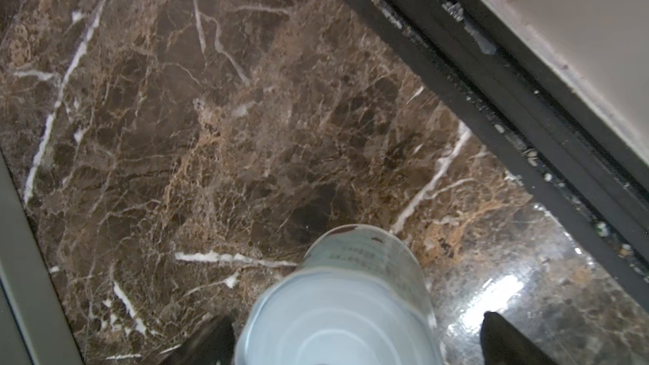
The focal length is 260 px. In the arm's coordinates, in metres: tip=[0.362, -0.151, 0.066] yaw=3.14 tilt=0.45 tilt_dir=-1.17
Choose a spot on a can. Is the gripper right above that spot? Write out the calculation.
Can: at (337, 346)
Spot straight below the gripper: (353, 328)
Error right in the picture: about -0.005 m
Error up in the picture: about -0.003 m
Picture right, in the arm's axes = (cos(yaw), sin(yaw)) = (cos(3.14), sin(3.14)) = (-1.000, 0.002)
Picture up, in the arm's axes = (-sin(yaw), cos(yaw)) = (-0.002, -1.000)
Move = error right * picture right + error up * picture up = -0.005 * (-1.000, 0.002) + (-0.003) * (-0.002, -1.000) = (0.005, 0.003) m
Goal = tip + move = (0.362, -0.151) + (0.005, 0.003) = (0.367, -0.148) m
Length of the move = sqrt(0.005^2 + 0.003^2) = 0.006 m
Lined up (within 0.02 m)? 0.006 < 0.02, so yes
